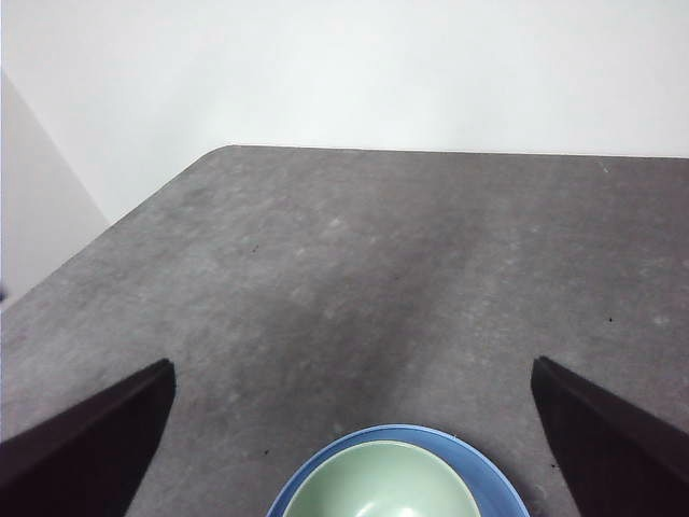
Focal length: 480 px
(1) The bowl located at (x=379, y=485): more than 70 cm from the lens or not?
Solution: no
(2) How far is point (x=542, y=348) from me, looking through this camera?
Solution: 47.3 cm
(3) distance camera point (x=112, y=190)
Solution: 139.4 cm
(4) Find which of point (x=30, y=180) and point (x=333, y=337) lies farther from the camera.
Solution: point (x=30, y=180)
